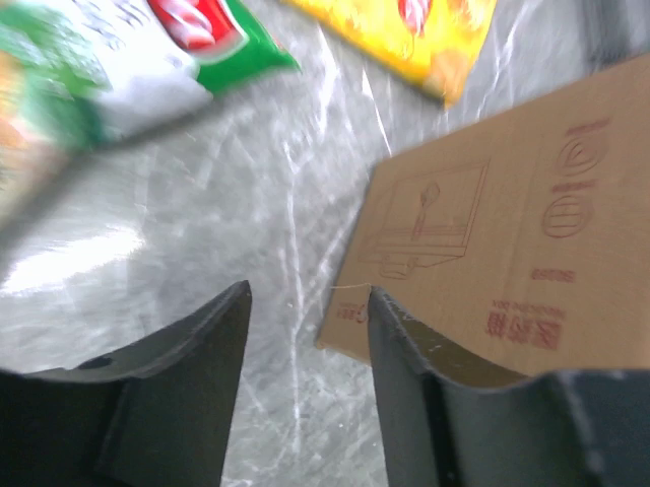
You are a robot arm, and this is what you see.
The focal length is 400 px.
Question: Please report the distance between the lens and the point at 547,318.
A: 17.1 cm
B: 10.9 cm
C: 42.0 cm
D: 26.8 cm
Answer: A

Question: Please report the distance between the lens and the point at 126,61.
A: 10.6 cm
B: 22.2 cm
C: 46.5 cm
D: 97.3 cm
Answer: B

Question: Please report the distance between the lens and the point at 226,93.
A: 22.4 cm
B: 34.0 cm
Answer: B

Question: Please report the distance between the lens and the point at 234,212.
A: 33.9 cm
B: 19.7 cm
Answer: A

